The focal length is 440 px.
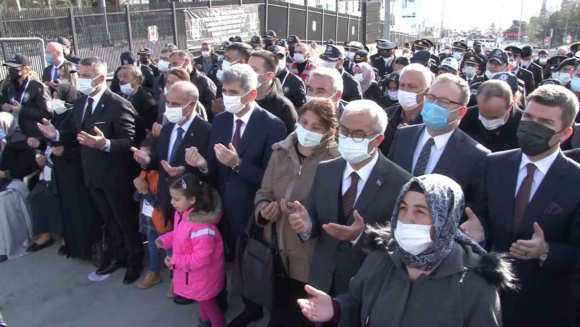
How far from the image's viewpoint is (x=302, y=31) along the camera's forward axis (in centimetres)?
2325

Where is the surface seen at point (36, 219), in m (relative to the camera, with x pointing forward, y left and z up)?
(5.31, 3.08, -0.68)

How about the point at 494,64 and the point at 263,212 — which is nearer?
the point at 263,212

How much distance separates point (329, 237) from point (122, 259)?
3007 millimetres

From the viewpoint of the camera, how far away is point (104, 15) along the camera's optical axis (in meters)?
14.0

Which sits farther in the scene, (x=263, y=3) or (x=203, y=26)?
(x=263, y=3)

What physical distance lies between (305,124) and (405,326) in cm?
155

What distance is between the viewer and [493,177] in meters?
2.65

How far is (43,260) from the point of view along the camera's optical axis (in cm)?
511

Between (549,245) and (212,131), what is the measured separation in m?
2.69

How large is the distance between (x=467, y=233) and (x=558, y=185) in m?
0.55

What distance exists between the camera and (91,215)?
4.96 metres

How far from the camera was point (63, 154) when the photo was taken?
15.5 ft

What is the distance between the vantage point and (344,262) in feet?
8.68

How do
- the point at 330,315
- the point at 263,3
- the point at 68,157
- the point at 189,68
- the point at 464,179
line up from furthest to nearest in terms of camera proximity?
the point at 263,3, the point at 189,68, the point at 68,157, the point at 464,179, the point at 330,315

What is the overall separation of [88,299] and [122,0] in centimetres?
3245

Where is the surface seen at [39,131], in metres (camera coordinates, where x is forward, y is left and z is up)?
(5.55, 3.17, 0.41)

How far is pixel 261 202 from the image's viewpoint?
10.3 ft

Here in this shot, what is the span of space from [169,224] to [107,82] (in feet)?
32.5

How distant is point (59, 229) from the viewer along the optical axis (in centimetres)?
521

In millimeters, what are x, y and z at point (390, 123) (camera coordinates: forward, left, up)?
(4137, -955, 379)

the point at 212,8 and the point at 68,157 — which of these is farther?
the point at 212,8

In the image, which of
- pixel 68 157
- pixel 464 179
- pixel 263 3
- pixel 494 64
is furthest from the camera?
pixel 263 3
